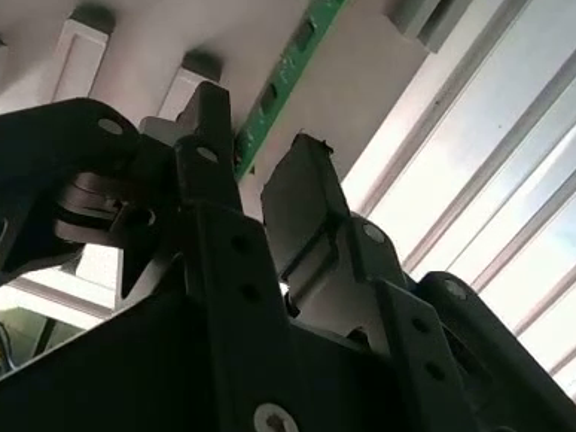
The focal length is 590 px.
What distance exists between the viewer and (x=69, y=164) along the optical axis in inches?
3.74

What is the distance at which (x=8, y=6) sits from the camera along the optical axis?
0.217 meters

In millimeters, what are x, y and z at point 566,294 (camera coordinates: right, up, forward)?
(146, -41, 334)

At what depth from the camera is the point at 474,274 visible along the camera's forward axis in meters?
0.324

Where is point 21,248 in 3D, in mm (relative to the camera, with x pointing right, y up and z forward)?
(-44, -5, 94)

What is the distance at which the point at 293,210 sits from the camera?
14.3 cm

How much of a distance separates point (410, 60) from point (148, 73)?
0.108 meters

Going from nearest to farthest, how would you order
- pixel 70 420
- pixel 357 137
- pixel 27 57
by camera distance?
1. pixel 70 420
2. pixel 27 57
3. pixel 357 137

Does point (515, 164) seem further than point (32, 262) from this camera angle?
Yes

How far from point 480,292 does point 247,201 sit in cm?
13.8

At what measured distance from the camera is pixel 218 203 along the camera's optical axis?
10.6 centimetres

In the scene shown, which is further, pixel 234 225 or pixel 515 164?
pixel 515 164

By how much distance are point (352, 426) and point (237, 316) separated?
0.84 inches

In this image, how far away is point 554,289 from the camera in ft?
1.090

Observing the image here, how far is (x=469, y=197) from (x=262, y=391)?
0.243m

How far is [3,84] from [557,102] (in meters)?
0.239

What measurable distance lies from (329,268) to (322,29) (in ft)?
0.386

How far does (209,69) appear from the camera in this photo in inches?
9.39

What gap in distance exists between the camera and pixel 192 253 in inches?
3.52

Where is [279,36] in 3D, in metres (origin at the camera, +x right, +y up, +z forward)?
(-0.004, 0.072, 0.233)

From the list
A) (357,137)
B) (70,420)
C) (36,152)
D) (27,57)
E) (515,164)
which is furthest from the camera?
(515,164)

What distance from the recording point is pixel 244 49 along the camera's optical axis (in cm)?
23.5
